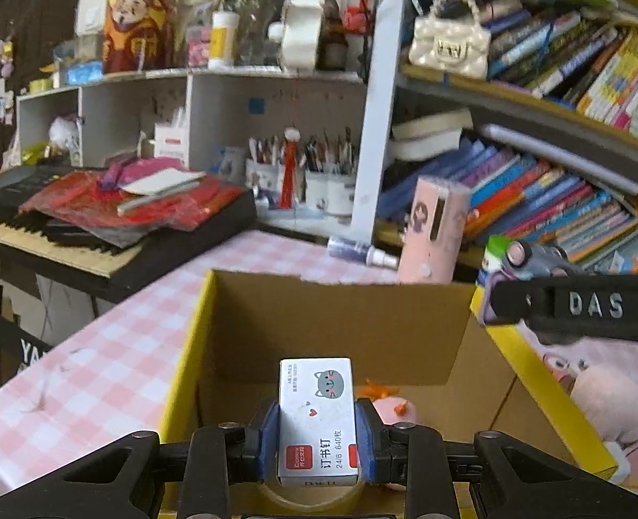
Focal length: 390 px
point (294, 285) further from lens than point (152, 466)
Return JSON.
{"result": true}

How far back from the lens is point (146, 338)? In mm, please. Return JSON.
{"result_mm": 405}

From where this photo was taken, how far away is point (519, 211)? In mm, please. Return JSON.
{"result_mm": 645}

For point (70, 420) and point (279, 183), whose distance to the camera is larger? Return JSON.
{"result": "point (279, 183)"}

Find the distance between point (329, 63) and the camera. In mm, please. Return JSON.
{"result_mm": 680}

